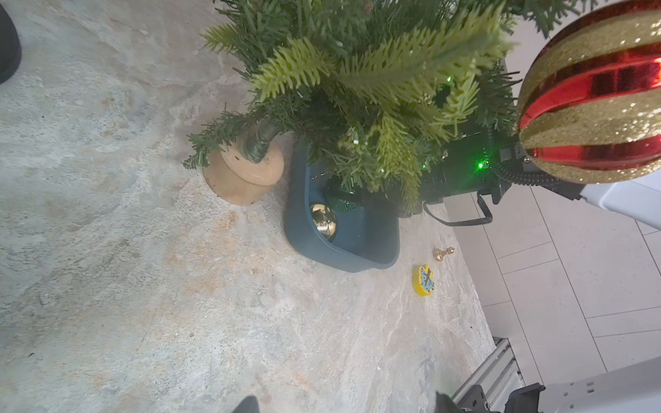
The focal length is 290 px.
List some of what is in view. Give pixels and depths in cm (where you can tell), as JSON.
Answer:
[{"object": "flat yellow disc", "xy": [425, 280], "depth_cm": 51.0}, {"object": "red-and-gold striped ornament", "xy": [623, 89], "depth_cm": 12.0}, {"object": "shiny gold ornament", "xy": [322, 220]}]

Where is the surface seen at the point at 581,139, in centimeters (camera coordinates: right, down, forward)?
(12.2, -3.0, 13.7)

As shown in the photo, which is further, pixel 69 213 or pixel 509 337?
pixel 509 337

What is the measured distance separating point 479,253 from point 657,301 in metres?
0.318

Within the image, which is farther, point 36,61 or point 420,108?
point 36,61

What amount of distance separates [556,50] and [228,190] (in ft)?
0.959

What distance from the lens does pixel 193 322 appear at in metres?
0.272

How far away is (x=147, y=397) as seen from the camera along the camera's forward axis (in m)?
0.230

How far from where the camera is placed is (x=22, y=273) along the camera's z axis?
0.221 m

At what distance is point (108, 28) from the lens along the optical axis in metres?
0.338

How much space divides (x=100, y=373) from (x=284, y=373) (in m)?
0.155

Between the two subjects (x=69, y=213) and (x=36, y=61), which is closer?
(x=69, y=213)

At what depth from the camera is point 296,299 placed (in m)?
0.347

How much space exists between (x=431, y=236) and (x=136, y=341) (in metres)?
0.522

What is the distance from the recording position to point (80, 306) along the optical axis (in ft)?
0.757

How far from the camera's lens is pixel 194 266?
0.292 metres

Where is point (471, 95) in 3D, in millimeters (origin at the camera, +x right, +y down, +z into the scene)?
(71, -51, 148)

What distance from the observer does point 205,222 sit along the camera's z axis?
31.8 centimetres
